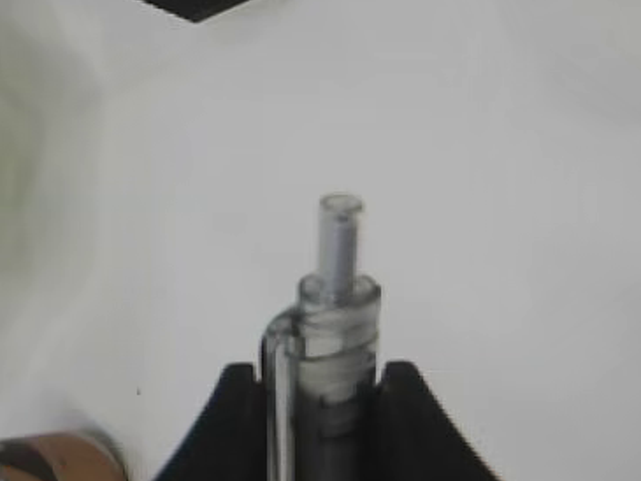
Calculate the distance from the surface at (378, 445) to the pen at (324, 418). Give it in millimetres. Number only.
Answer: 11
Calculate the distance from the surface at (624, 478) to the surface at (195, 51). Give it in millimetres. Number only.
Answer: 226
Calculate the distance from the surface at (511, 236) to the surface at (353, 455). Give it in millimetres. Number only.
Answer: 171
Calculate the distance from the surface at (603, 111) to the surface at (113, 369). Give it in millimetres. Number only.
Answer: 222
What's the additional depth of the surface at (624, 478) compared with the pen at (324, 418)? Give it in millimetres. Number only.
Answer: 138
